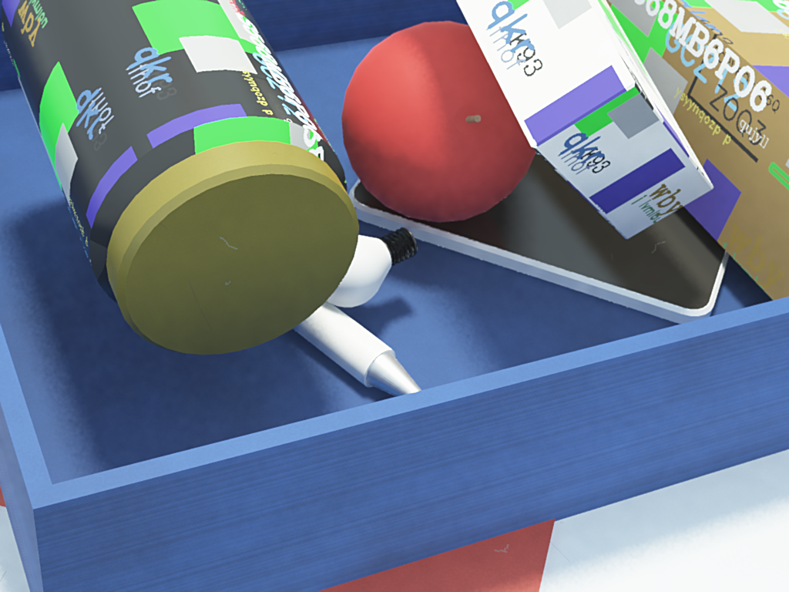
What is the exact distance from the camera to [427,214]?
1.654 feet

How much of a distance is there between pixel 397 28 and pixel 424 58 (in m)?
0.17

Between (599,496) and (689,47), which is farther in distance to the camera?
(689,47)

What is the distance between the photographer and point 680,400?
0.42 meters

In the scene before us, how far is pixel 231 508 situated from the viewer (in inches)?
14.12

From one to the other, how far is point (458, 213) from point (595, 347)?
127mm

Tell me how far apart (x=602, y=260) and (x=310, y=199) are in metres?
0.17

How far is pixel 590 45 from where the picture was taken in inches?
16.34

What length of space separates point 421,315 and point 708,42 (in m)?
0.16

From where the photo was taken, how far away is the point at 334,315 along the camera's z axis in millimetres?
472

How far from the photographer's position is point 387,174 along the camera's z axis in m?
0.49

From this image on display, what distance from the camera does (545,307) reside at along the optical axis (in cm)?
51.1

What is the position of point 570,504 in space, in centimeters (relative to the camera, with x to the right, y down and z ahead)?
(5.8, 6.9, 43.3)

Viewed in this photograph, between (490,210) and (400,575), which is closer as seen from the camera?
(400,575)

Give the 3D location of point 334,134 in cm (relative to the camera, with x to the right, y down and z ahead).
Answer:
(-2.7, -7.2, 58.3)

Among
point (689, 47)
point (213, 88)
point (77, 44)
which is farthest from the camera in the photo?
point (689, 47)

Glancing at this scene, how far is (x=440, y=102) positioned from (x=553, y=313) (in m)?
0.09

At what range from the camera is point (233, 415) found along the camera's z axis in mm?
453

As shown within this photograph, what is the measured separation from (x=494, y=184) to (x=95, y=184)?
166mm

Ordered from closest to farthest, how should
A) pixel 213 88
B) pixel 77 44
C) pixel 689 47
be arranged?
pixel 213 88 → pixel 77 44 → pixel 689 47

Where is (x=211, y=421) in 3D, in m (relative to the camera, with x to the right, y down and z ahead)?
(-0.063, 0.043, 0.450)

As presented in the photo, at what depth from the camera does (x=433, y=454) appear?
382mm
